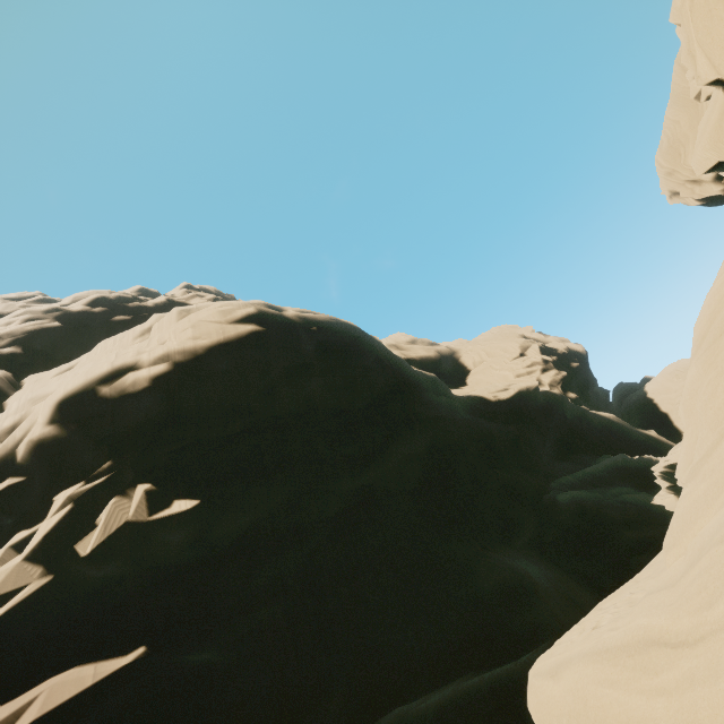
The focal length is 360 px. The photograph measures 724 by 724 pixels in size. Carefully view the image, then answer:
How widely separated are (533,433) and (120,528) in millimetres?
37576

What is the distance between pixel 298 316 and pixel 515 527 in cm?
2549

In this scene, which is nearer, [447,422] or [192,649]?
[192,649]

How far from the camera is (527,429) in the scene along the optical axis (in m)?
39.7

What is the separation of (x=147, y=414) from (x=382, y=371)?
19881mm

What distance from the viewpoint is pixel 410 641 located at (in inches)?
709

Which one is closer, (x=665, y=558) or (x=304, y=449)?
(x=665, y=558)

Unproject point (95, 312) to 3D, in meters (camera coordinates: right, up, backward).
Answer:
(-33.07, 6.11, -44.94)

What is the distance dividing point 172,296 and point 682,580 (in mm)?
63429

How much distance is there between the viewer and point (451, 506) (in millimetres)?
28000

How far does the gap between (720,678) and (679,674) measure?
2.43 ft

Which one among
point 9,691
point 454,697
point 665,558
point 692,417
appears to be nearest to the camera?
point 665,558

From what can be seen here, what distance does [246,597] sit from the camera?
18250 millimetres

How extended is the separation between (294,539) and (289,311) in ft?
67.0

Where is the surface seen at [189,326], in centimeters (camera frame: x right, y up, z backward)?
(-1306, 270, -2741)

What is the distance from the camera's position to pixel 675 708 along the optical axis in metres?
4.13

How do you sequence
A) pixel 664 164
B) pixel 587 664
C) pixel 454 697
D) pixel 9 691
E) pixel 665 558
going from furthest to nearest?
pixel 664 164 → pixel 454 697 → pixel 9 691 → pixel 665 558 → pixel 587 664

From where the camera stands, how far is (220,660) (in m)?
17.8

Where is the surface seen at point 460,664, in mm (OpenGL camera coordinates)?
(4892, -14955, -17891)

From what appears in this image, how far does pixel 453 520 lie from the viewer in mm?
26859

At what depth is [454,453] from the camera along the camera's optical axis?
32844 mm

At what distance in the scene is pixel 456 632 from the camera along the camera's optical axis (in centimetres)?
1869
